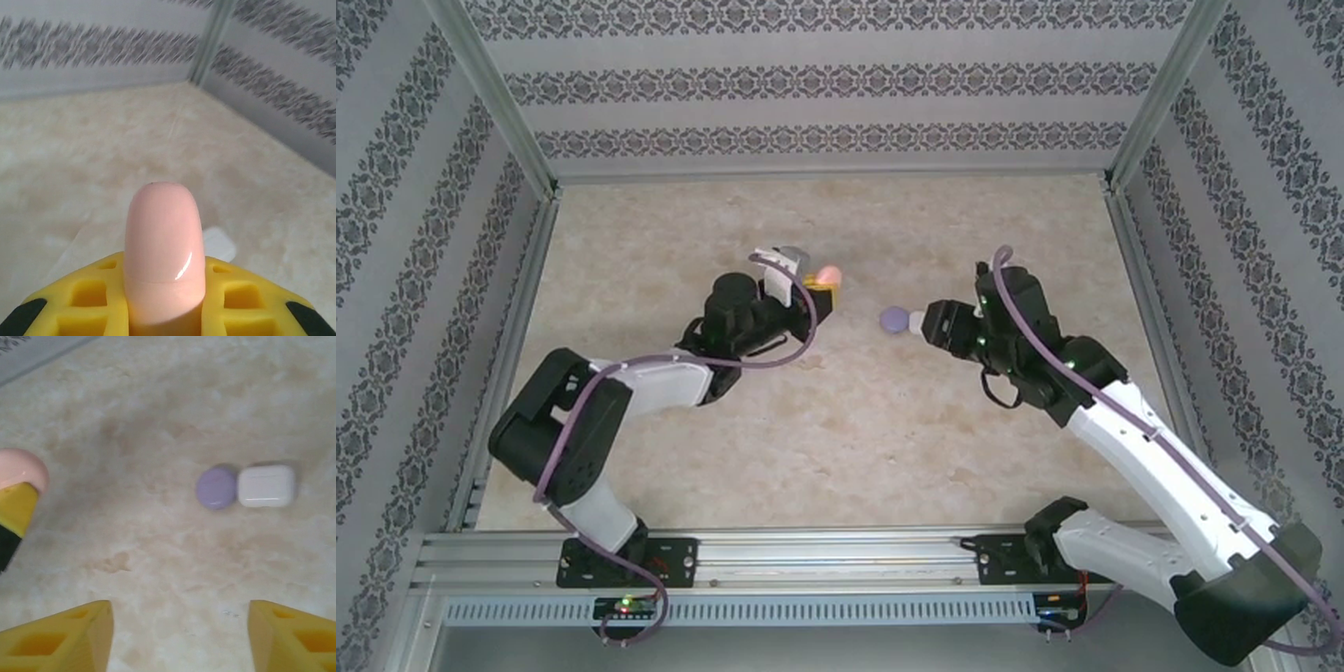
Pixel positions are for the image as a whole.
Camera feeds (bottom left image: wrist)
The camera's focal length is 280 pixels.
sideways alignment to the white case near (266, 485): Right 9.0 centimetres.
axial distance tip to the purple case near (216, 487): 22.2 centimetres.
the white case near (266, 485) offset from the jaw tips along pointing direction: 20.0 centimetres.
move to the pink case near (10, 470) in tool frame: Left 12.6 centimetres; up 0.8 centimetres; forward 13.0 centimetres.
L/R offset from the jaws to the purple case near (216, 487): Right 4.2 centimetres.
